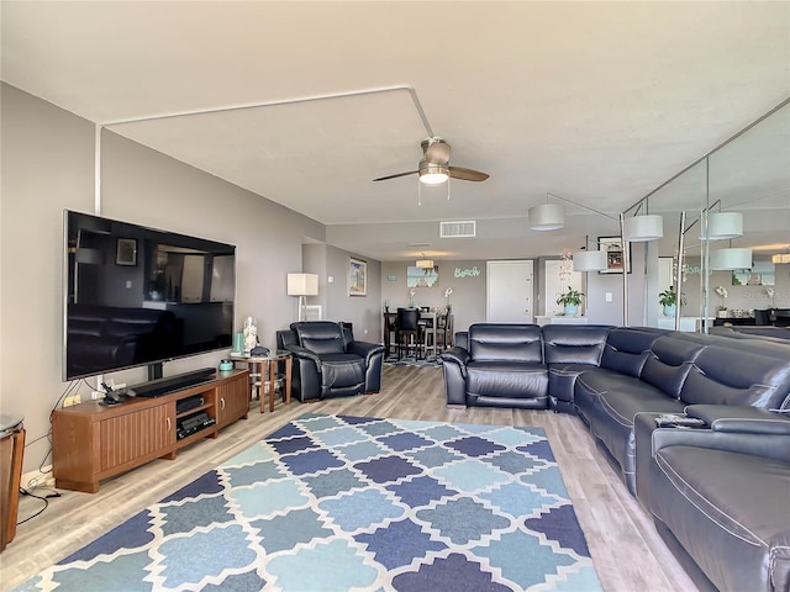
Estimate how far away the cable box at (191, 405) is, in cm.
309.0
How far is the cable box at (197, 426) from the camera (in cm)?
312.7
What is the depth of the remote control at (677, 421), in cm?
199.5
